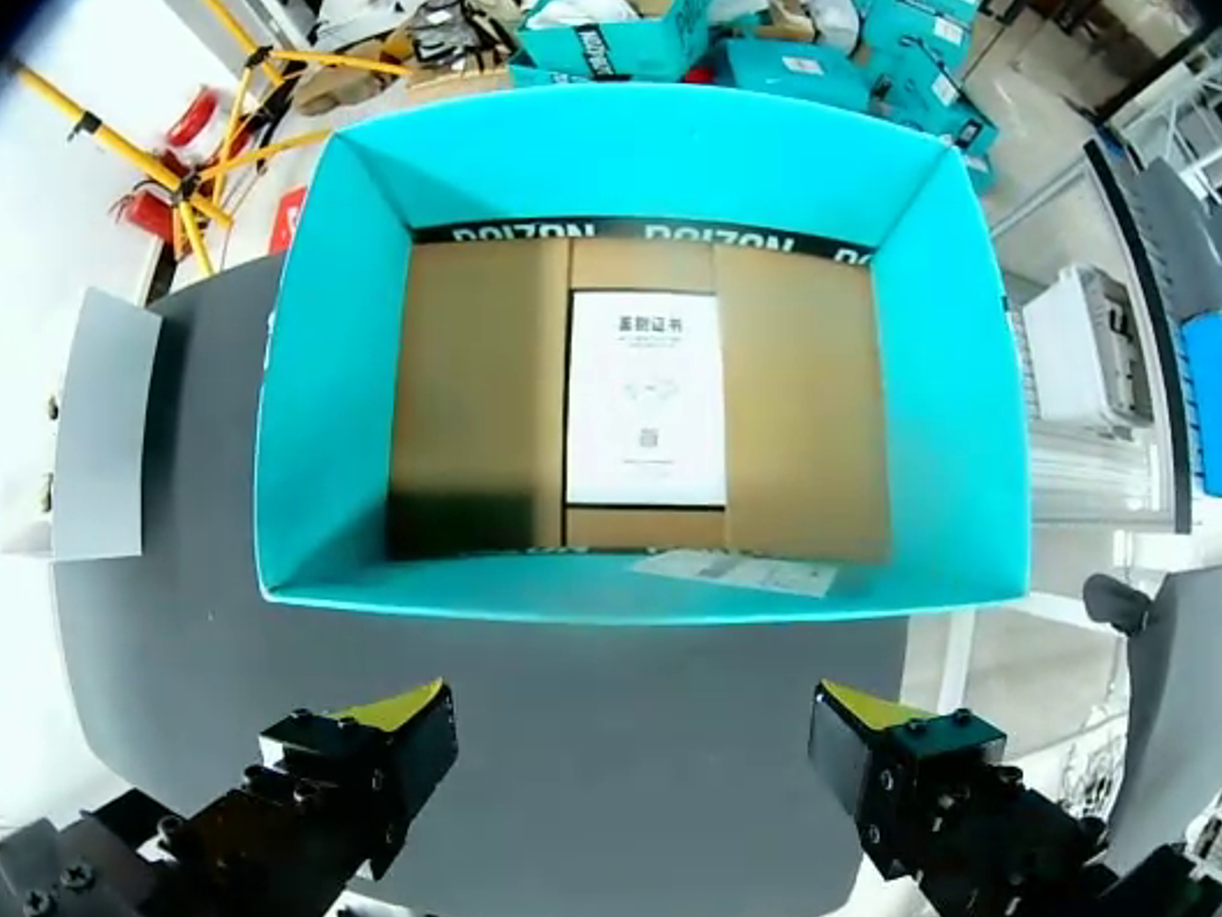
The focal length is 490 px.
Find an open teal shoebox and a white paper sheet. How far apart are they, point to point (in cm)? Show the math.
Open teal shoebox: pixel (336, 367), depth: about 25.3 cm
White paper sheet: pixel (639, 399), depth: about 34.5 cm
Offset across the image: about 19.0 cm
Depth offset = 34.5 - 25.3 = 9.2 cm
Total distance = sqrt(offset across the image^2 + depth offset^2) = sqrt(19.0^2 + 9.2^2) = 21.1 cm
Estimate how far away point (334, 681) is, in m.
0.35
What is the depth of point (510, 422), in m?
0.34
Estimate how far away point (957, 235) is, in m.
0.22
